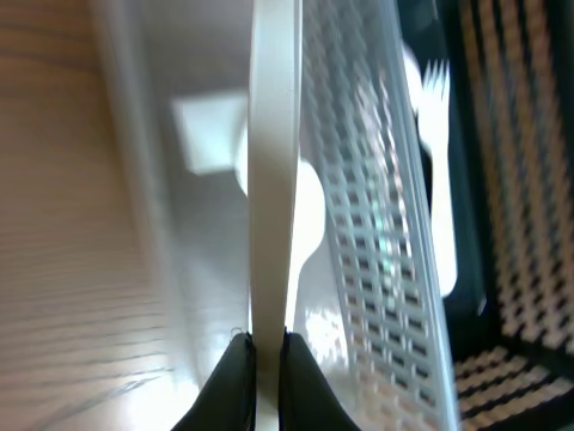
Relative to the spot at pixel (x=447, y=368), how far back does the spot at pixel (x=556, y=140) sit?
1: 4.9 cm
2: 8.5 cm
1
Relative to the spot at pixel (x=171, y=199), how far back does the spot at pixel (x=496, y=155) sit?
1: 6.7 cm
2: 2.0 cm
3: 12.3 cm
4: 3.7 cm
4
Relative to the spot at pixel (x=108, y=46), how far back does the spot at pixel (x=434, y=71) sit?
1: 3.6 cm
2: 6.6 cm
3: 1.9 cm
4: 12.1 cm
2
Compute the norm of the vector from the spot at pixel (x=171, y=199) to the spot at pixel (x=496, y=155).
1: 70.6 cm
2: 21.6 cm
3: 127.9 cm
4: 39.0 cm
2
